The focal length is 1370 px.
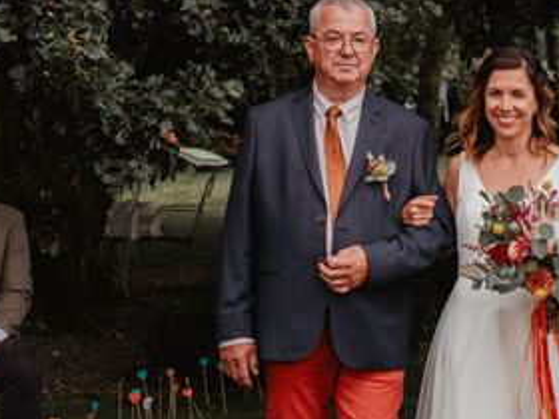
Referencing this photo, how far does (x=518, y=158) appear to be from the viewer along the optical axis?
499 centimetres

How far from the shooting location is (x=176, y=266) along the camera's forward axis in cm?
1566

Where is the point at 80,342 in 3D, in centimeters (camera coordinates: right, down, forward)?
(-156, 104, 1087)

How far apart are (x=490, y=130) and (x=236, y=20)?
1.21 meters

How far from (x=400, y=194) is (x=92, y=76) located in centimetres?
123

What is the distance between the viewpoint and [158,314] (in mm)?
9942

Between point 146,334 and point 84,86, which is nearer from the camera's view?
point 84,86

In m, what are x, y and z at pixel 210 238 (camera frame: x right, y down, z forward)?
(-0.94, 0.40, 18.89)

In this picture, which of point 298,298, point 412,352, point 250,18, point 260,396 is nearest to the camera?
point 298,298

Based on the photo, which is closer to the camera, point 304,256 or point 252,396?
point 304,256

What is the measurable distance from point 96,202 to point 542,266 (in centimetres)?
710

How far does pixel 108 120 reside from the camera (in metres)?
5.28

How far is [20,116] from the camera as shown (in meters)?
5.69

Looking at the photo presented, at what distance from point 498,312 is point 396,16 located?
66.2 inches

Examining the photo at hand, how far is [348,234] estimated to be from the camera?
15.7 ft

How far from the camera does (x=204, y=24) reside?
18.1 feet

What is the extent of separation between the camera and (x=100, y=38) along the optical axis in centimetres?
513

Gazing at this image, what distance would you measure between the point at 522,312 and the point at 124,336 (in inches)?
264

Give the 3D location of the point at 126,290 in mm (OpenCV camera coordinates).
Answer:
(-1417, 753, 12852)

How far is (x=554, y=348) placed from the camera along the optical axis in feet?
16.2

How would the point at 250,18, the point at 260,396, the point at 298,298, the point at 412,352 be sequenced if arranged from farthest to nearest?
the point at 412,352 → the point at 260,396 → the point at 250,18 → the point at 298,298

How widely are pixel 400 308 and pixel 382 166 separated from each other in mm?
513

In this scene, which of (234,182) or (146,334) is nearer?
(234,182)
